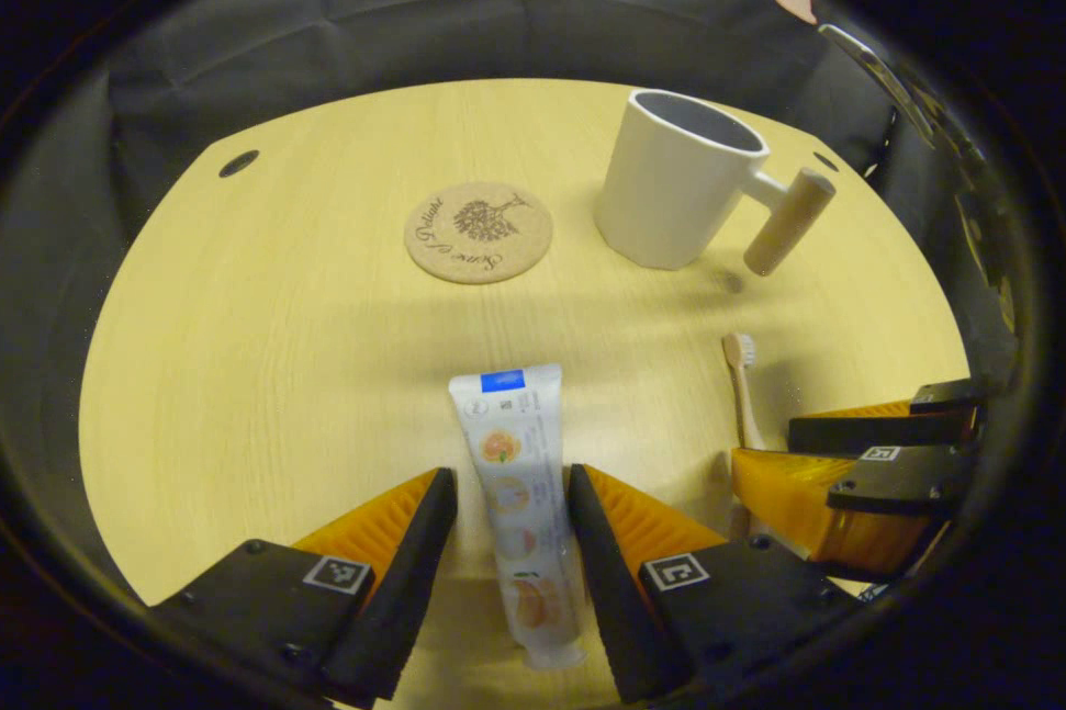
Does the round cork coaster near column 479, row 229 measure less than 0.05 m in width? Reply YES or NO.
NO

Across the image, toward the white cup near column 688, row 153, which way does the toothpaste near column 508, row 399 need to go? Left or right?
Right

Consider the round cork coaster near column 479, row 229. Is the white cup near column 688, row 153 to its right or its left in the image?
Right

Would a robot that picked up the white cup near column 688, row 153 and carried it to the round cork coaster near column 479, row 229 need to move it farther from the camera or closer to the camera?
Farther

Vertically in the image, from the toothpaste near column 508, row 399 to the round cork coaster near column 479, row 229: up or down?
Up

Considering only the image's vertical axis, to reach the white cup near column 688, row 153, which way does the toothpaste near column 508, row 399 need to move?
Up

